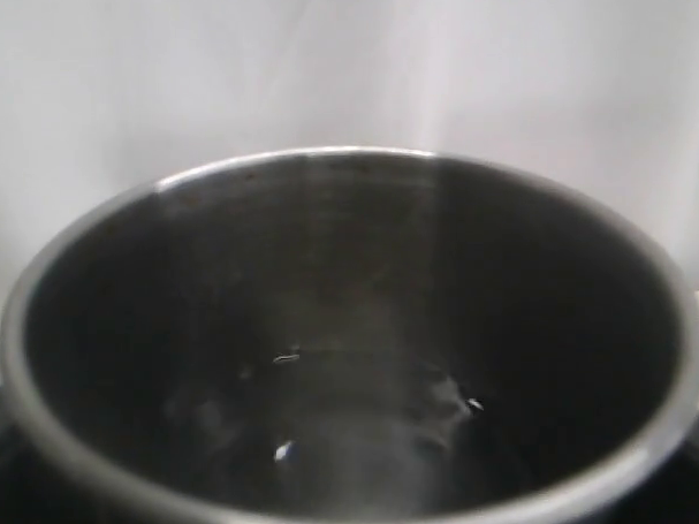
In this image, the depth of the point at (538, 16) is roughly 23.6 cm.
Of the two, the point at (698, 273) and the point at (37, 83), the one nearest the camera is the point at (37, 83).
As for the point at (692, 54) and the point at (118, 135), the farther away is the point at (692, 54).
In the real scene, the point at (538, 16) and the point at (118, 135) are separated by 17.8 cm, point to point.
From the lens, the point at (643, 152) is about 29.2 cm away.
